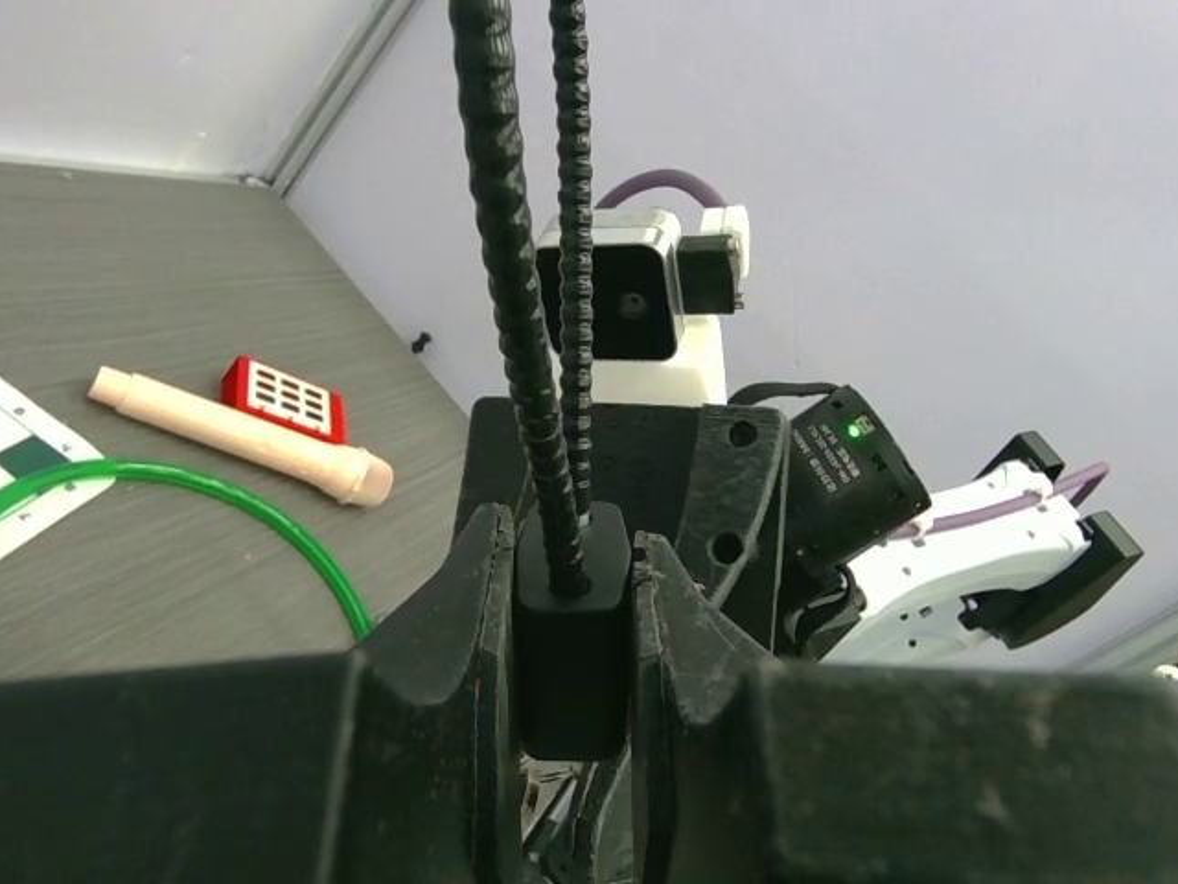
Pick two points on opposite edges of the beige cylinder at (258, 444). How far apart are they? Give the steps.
Actual size ≈ 23.0 cm
Edges: (90, 388), (388, 487)
Size in the image = √((388 - 90)² + (487 - 388)²) = 314 px
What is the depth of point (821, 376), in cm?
82.1
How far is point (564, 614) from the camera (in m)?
0.12
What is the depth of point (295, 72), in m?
0.88
